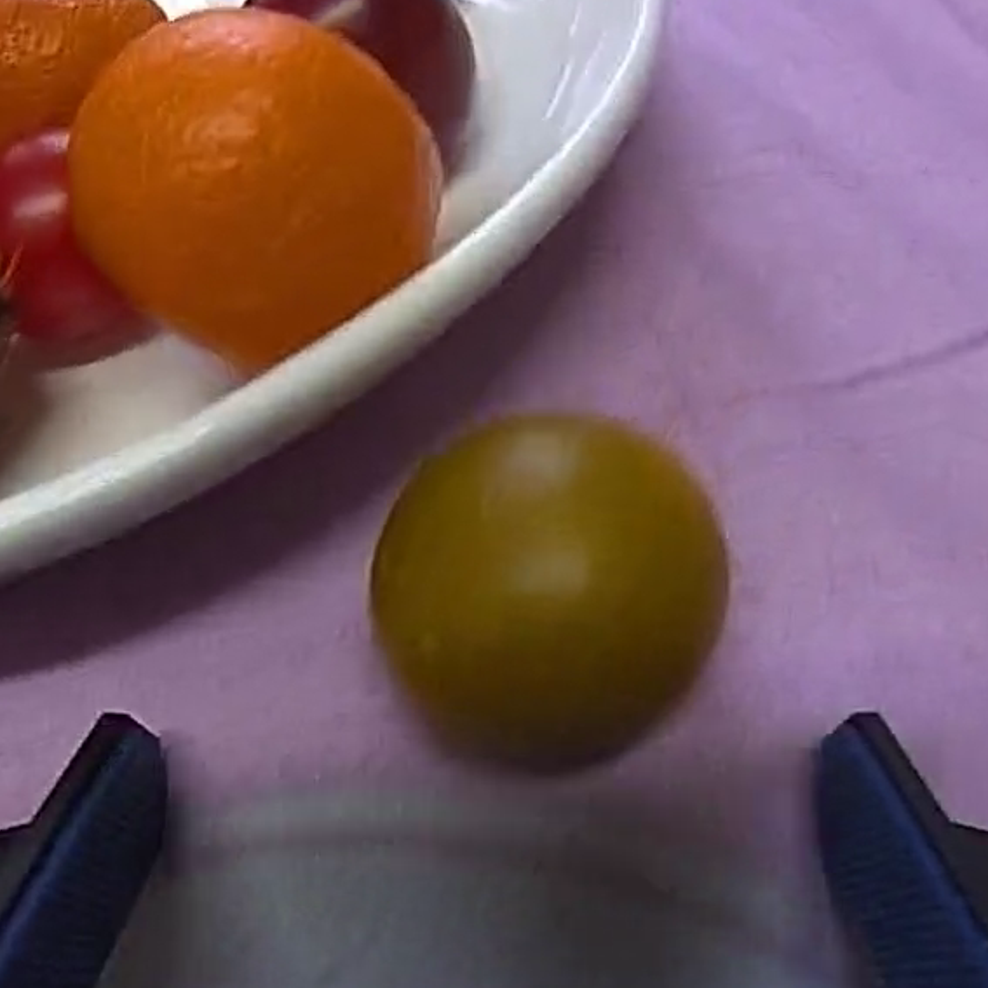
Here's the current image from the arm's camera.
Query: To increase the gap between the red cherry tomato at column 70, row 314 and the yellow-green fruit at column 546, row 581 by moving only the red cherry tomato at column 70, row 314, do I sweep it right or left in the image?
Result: left
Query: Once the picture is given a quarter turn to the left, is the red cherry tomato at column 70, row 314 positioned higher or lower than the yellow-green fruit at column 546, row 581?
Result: lower
